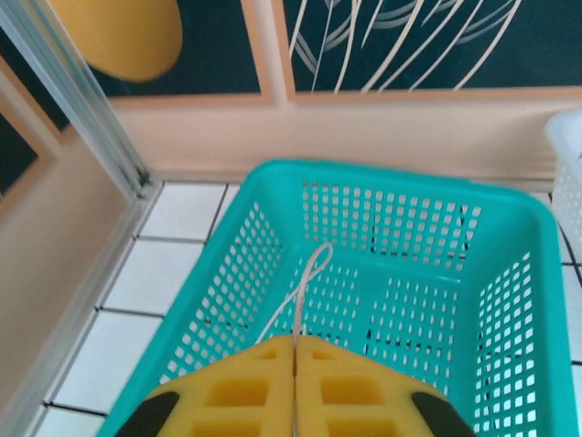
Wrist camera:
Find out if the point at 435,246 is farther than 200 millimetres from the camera Yes
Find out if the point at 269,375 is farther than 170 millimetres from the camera No
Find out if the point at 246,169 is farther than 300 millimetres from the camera Yes
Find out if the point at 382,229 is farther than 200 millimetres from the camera Yes
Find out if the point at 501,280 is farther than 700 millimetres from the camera No
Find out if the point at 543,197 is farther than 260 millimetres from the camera Yes
